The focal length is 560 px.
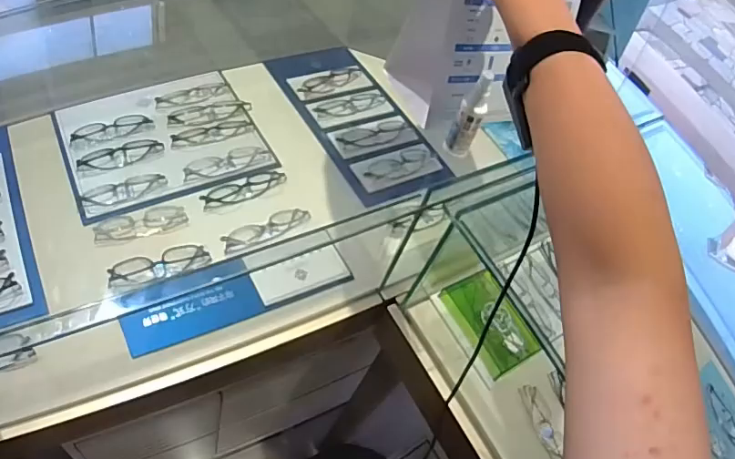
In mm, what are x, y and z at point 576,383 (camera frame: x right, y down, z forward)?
(124, 87, 301)

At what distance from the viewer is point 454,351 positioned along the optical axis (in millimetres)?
747

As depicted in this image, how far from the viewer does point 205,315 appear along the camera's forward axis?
2.262 ft

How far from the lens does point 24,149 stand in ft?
2.486

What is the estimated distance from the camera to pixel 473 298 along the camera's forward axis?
0.815 m

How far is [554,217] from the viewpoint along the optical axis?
1.193 ft

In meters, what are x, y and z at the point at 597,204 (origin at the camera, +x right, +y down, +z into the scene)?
(0.142, -0.014, 0.322)

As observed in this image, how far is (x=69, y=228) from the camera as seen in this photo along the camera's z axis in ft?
2.310

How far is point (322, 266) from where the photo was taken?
77.7 cm

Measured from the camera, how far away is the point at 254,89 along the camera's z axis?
3.132 feet

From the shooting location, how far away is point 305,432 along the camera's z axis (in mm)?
1279

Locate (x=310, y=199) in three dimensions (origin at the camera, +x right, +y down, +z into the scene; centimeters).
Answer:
(-8.5, -4.5, 83.3)
